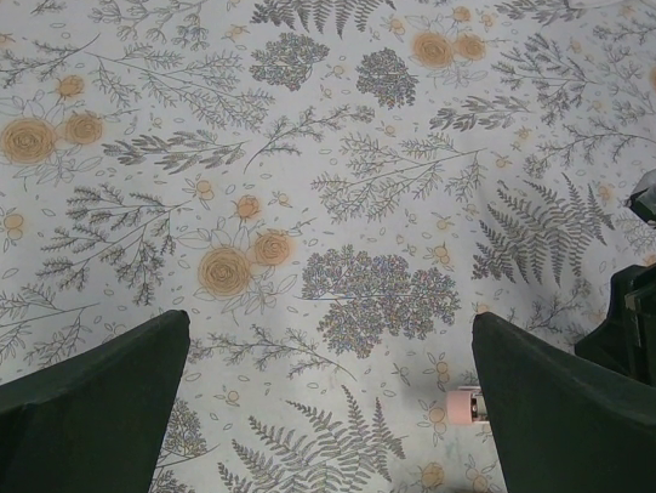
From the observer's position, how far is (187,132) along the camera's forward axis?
1.284ft

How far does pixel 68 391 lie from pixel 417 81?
1.376 ft

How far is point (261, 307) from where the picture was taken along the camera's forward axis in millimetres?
361

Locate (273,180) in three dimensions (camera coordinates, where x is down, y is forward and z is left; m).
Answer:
(-0.054, 0.391, 0.045)

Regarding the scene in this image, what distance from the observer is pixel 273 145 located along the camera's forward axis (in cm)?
40.0

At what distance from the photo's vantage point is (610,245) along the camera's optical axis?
42.6cm

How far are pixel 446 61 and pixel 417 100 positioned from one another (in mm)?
56

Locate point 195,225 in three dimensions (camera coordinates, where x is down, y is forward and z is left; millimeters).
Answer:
(-16, 371, 103)

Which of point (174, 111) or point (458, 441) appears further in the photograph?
point (174, 111)

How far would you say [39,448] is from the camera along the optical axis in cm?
7.6

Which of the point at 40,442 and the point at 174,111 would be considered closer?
the point at 40,442

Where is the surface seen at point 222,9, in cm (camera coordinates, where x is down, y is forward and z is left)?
(-21.2, 43.0, 9.4)

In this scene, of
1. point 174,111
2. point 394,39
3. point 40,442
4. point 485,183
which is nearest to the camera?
point 40,442

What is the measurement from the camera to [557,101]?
46.2 centimetres

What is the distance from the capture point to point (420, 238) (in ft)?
1.304

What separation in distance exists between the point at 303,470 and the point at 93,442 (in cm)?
27.1

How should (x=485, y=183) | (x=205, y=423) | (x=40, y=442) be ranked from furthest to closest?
(x=485, y=183)
(x=205, y=423)
(x=40, y=442)

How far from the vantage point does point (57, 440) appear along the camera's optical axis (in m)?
0.081

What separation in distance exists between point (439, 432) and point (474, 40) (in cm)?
36.8

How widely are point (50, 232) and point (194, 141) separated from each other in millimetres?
128

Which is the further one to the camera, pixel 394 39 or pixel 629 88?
pixel 629 88

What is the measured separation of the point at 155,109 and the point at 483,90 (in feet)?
0.976

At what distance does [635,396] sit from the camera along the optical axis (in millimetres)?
79
